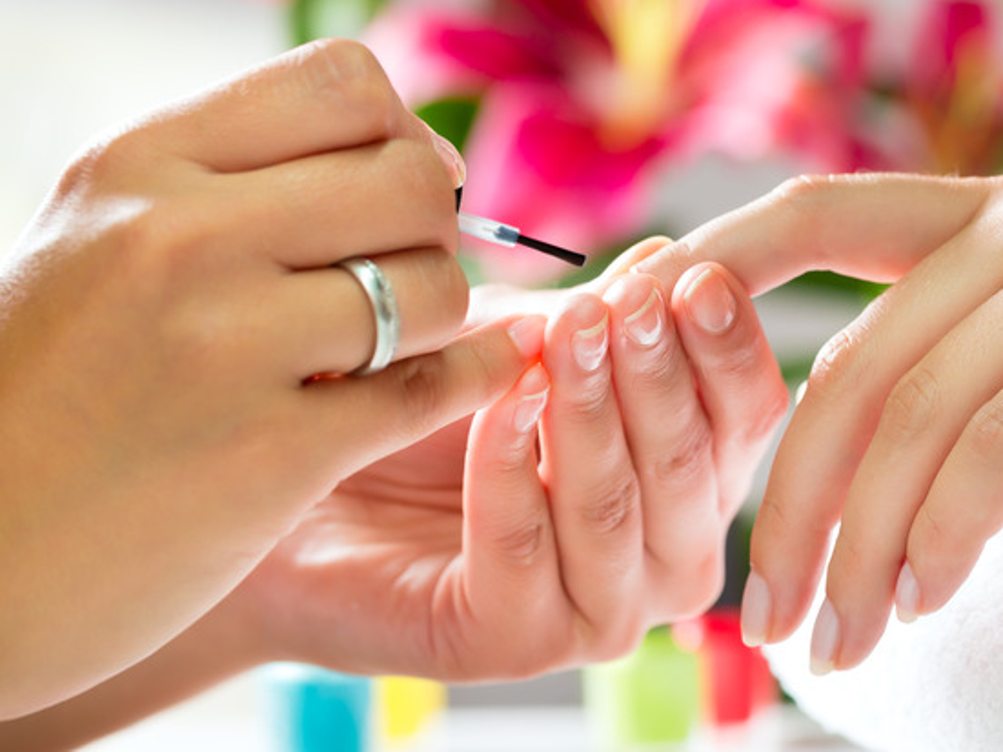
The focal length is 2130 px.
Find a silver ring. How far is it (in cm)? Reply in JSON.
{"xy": [381, 308], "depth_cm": 34.4}
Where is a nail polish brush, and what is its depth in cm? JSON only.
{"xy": [510, 235], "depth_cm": 38.6}
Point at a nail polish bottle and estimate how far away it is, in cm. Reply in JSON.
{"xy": [727, 645], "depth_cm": 65.5}
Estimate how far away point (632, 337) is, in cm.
38.2
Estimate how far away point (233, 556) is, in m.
0.35
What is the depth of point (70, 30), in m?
0.74
